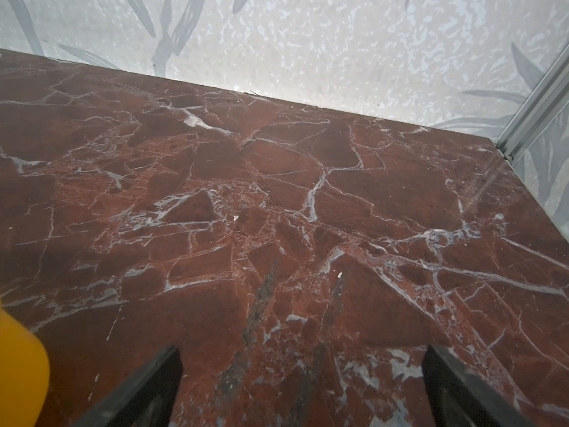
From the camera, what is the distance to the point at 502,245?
0.764 feet

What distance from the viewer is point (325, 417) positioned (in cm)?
13.7

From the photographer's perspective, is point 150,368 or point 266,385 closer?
point 150,368

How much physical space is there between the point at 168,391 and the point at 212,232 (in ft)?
0.444

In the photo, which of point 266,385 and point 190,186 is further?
point 190,186

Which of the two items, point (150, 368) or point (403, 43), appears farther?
point (403, 43)

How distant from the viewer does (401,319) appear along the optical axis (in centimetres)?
17.7

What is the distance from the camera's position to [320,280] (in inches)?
7.59

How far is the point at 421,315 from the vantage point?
0.180 m

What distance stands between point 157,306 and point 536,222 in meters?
0.381

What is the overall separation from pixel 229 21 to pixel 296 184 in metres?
0.275

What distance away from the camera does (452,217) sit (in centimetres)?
25.3

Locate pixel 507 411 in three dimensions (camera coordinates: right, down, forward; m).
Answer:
(0.056, 0.047, 0.058)

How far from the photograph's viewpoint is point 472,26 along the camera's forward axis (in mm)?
325

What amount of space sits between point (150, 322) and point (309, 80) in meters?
0.381

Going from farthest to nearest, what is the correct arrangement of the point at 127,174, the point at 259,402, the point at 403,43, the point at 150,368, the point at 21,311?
the point at 403,43
the point at 127,174
the point at 21,311
the point at 259,402
the point at 150,368

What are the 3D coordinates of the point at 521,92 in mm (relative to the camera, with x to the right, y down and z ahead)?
(371, -177, 363)

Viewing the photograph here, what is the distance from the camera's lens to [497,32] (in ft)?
1.064

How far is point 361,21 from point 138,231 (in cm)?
37.5

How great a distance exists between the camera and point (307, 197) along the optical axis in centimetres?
25.3

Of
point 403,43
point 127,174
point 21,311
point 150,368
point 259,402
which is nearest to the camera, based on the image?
point 150,368

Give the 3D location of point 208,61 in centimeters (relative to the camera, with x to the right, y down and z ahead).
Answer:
(-12.2, -23.0, 41.0)

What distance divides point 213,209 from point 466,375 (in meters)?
0.206
